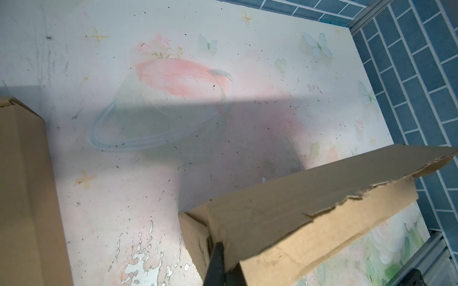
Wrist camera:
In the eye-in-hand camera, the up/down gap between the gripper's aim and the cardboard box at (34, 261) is 0.061 meters down.
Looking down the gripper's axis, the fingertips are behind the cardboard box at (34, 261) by 0.033 meters.
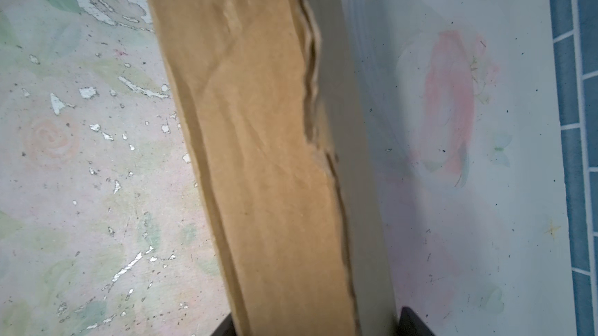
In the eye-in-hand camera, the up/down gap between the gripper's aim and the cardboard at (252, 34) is 0.094 meters up.
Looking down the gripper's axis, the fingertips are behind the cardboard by 0.013 meters.
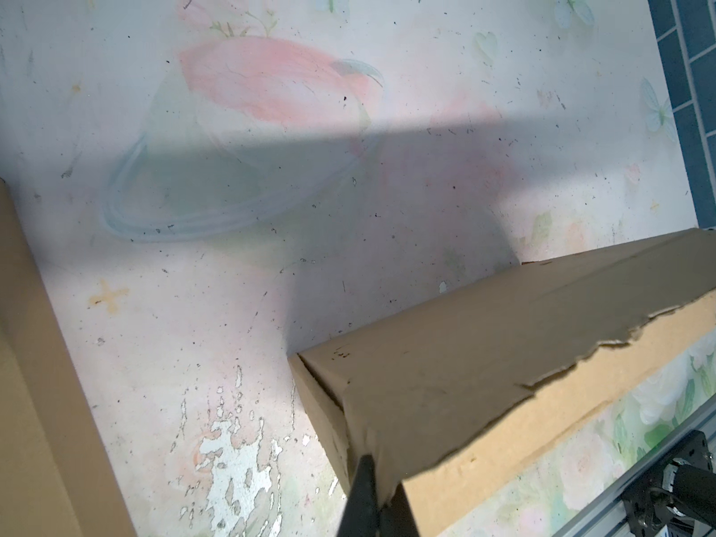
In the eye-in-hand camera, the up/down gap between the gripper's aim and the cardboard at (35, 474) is 0.066 meters down.
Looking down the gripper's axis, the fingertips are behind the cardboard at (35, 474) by 0.045 meters.
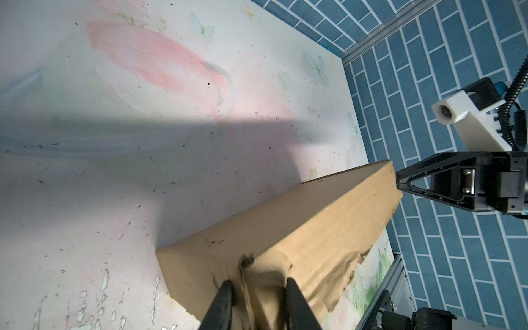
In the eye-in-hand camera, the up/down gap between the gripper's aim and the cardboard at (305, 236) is 0.009 meters up.
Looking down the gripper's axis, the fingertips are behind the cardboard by 0.024 meters.
